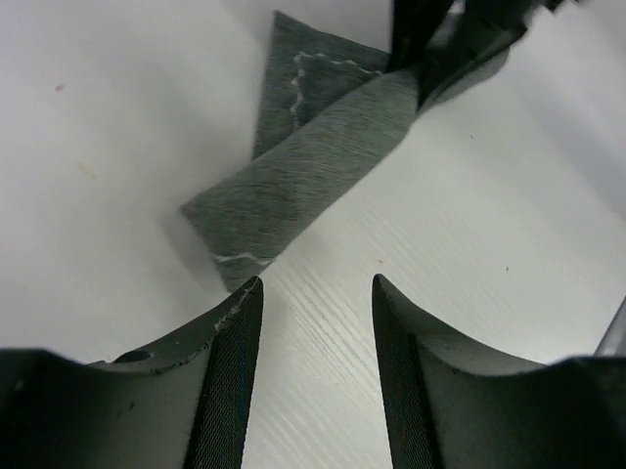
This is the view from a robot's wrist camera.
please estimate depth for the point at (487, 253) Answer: I'd estimate 26.2 cm.
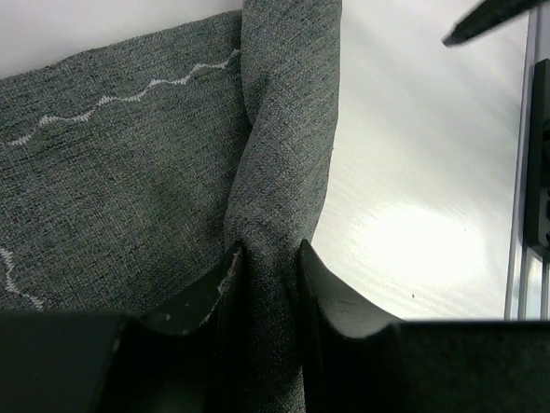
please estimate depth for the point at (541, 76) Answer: I'd estimate 34.3 cm.
